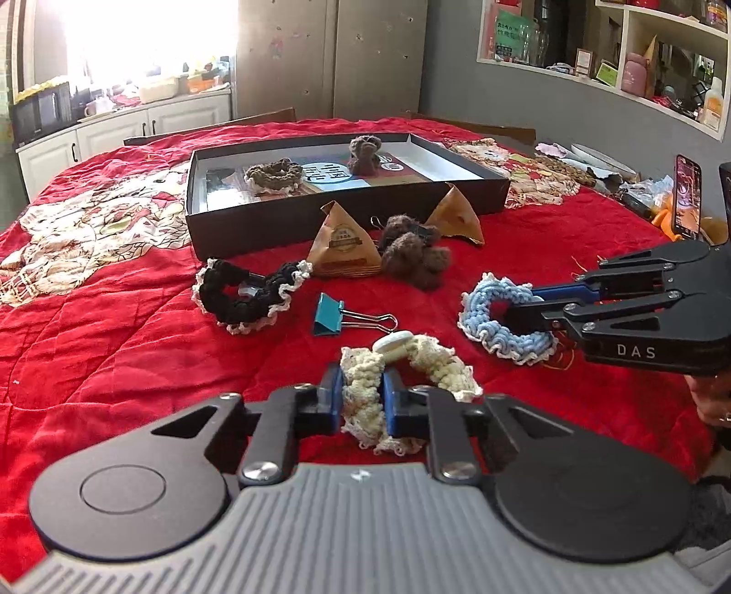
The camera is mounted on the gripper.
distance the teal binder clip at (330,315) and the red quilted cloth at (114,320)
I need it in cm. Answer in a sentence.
The distance of the teal binder clip at (330,315) from the red quilted cloth at (114,320) is about 14.9 cm.

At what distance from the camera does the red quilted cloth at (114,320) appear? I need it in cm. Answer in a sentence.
In camera coordinates, the red quilted cloth at (114,320) has a depth of 18.4 cm.

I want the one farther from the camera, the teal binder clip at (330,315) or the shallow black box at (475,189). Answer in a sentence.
Of the teal binder clip at (330,315) and the shallow black box at (475,189), the camera is farther from the shallow black box.

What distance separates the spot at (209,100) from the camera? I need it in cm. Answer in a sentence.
The depth at the spot at (209,100) is 145.6 cm.

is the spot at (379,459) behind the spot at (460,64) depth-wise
no

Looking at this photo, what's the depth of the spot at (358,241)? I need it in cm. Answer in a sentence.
In this image, the depth of the spot at (358,241) is roughly 23.0 cm.

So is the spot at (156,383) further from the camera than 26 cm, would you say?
no

